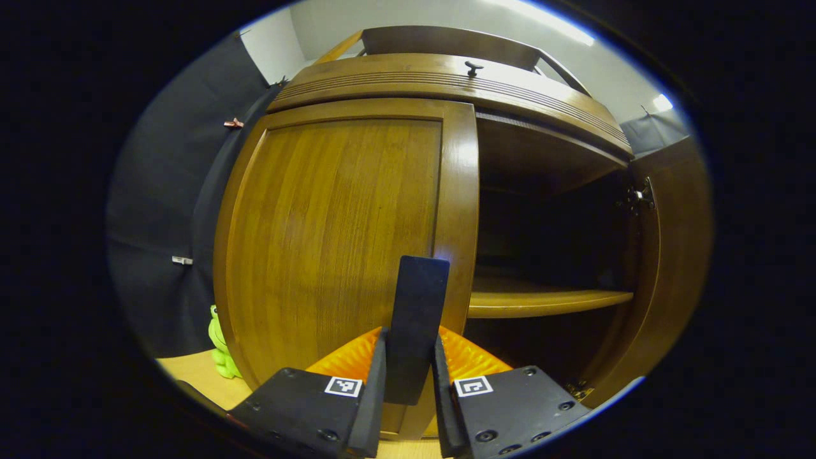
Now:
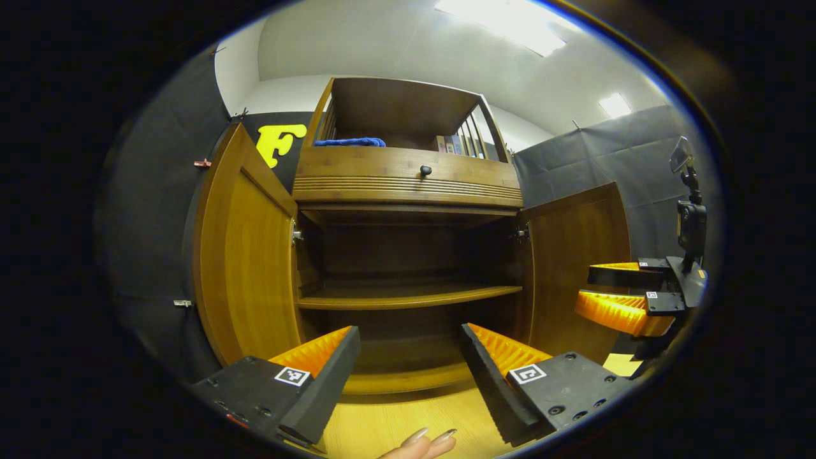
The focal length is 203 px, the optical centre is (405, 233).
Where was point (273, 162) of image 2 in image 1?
hidden
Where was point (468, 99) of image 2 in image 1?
[526, 53]
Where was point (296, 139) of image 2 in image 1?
hidden
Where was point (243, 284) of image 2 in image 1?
moved
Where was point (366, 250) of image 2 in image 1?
hidden
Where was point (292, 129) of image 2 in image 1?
hidden
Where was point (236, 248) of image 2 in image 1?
moved
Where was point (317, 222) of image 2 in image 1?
hidden
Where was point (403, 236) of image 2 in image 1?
hidden
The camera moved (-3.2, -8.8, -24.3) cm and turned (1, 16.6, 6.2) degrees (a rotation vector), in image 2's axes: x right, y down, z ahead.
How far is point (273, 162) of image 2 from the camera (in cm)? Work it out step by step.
In image 1: hidden, so can't triangulate
Depth by eye ≈ 74.4 cm
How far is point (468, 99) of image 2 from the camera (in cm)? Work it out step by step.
In image 1: (526, 53)
Lens distortion: too large to triangulate
Depth by eye ≈ 61.9 cm
